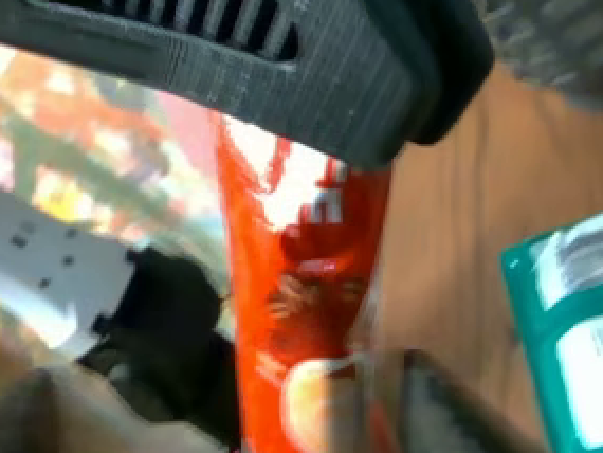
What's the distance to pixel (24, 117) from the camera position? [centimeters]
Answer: About 106 centimeters.
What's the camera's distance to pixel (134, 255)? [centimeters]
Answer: About 41 centimeters.
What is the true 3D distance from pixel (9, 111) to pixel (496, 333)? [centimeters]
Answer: About 89 centimeters.
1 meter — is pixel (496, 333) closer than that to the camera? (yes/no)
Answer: Yes.
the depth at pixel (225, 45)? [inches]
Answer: About 3 inches.
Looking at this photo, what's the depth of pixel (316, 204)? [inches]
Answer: About 4 inches.
